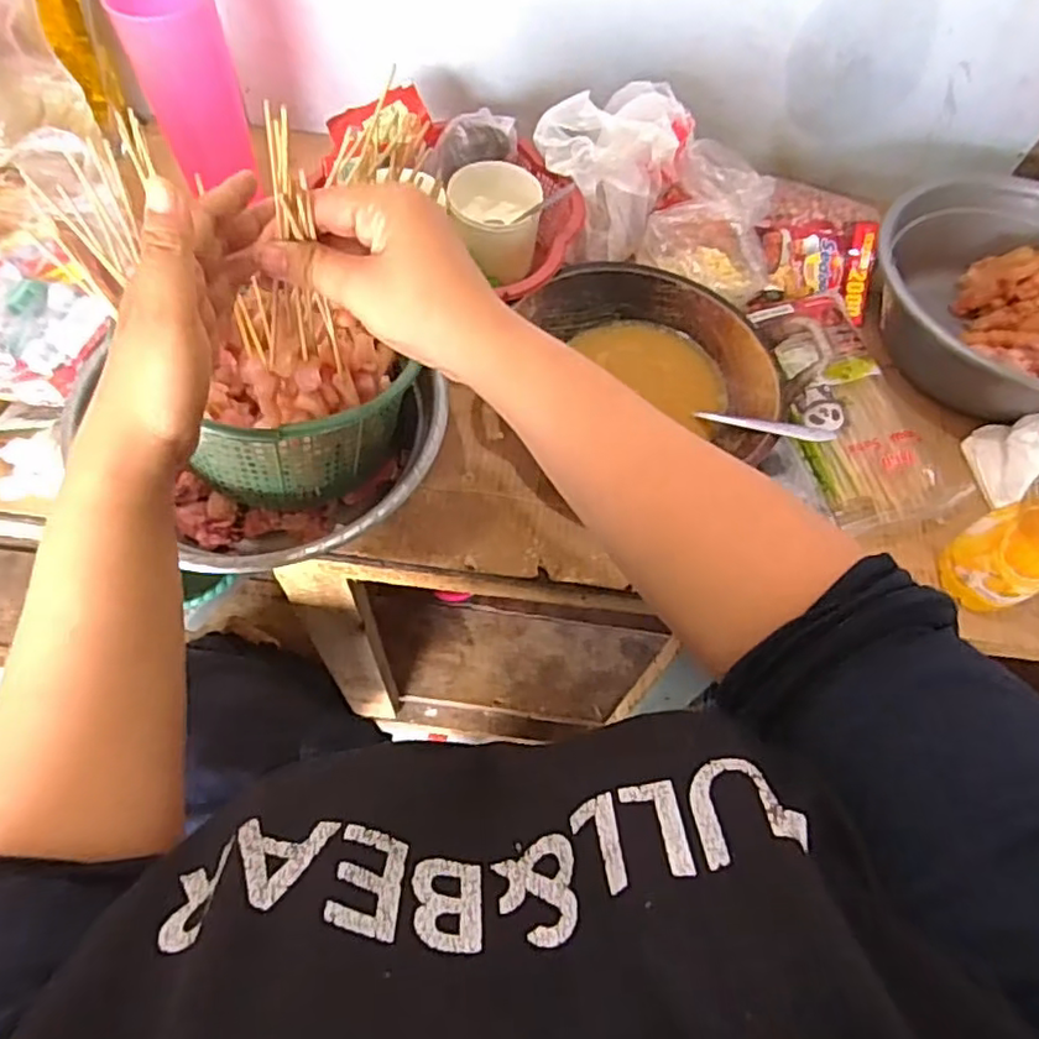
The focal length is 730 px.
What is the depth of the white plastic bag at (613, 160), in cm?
64.1
